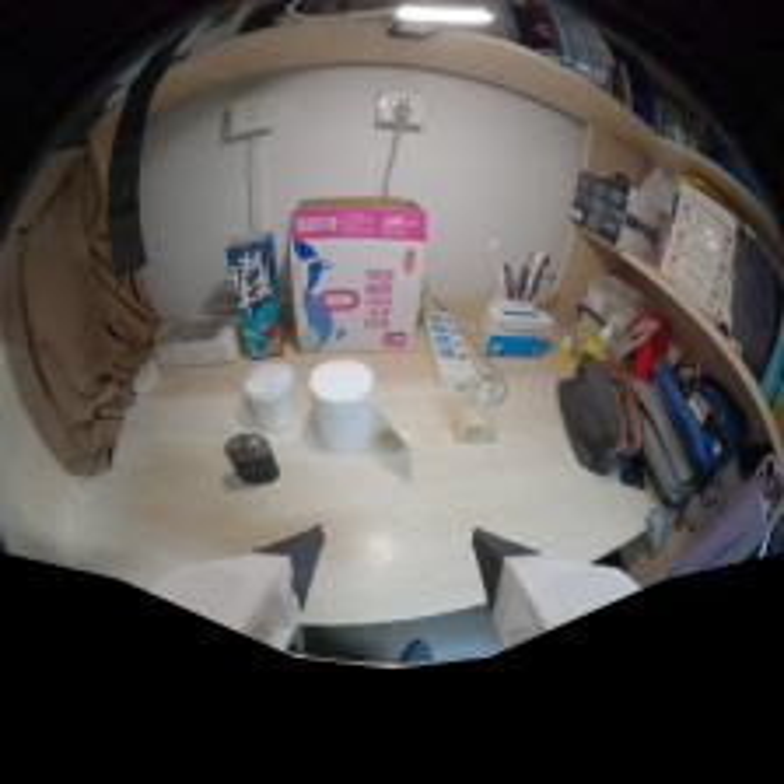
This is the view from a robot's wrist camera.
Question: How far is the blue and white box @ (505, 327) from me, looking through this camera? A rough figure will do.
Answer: 0.56m

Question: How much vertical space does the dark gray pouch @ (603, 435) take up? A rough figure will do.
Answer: 0.11m

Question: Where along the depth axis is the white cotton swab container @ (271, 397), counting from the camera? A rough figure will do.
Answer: 0.39m

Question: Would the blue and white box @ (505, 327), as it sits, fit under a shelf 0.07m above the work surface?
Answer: no

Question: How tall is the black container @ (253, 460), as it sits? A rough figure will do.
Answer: 0.08m

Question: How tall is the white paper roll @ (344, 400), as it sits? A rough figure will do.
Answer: 0.11m

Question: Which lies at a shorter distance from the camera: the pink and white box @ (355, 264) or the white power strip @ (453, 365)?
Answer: the pink and white box

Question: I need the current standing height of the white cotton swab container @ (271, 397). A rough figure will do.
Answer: 0.08m

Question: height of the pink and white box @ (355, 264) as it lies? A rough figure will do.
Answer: 0.28m

